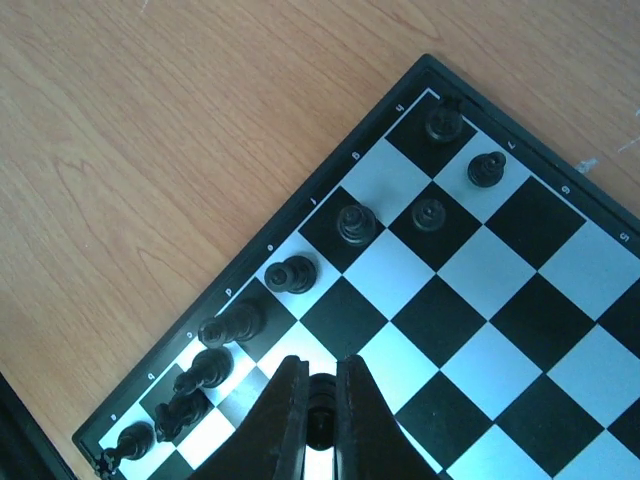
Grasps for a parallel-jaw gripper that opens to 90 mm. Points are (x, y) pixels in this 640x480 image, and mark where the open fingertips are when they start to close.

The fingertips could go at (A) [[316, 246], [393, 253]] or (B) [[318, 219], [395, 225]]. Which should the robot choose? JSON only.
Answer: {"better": "B", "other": "blocked"}

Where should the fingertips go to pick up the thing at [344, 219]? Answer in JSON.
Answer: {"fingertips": [[330, 202], [386, 248]]}

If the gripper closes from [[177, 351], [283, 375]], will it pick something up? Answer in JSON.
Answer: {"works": false, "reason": "slips"}

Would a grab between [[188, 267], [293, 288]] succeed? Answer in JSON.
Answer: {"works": false, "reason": "misses"}

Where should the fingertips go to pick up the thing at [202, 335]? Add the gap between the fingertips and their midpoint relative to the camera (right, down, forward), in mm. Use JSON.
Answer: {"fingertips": [[225, 286], [247, 361]], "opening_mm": 38, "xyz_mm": [-42, 42, 195]}

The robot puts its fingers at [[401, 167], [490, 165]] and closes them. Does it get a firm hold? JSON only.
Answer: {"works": false, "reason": "misses"}

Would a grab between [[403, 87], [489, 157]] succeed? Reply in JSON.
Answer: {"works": false, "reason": "blocked"}

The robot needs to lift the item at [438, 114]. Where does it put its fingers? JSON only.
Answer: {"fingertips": [[387, 153], [502, 93]]}

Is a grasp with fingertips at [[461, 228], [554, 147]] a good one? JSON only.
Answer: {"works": false, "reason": "slips"}

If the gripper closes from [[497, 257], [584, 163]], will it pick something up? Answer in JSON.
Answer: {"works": false, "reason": "misses"}

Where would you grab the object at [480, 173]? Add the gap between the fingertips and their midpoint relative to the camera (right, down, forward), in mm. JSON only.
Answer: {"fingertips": [[452, 146], [517, 197]], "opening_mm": 37, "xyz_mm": [76, -31, 179]}

